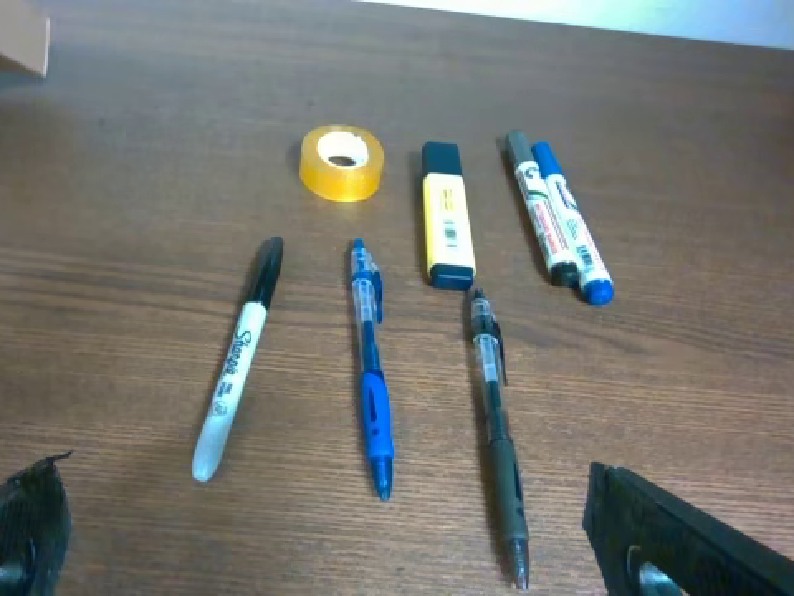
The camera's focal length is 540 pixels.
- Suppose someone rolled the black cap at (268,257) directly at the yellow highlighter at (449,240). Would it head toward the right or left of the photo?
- right
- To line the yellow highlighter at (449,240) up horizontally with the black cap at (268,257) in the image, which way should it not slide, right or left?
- right
